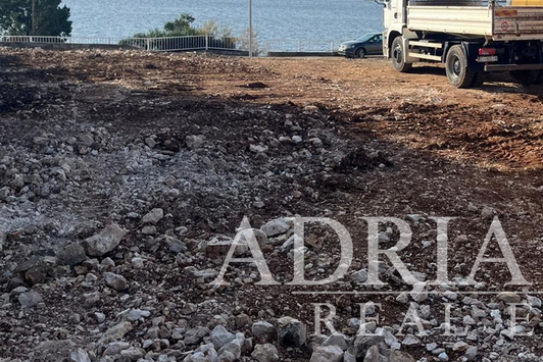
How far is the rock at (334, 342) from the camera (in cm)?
522.3
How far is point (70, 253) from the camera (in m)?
6.46
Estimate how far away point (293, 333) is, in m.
5.30
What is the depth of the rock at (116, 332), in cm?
528.1
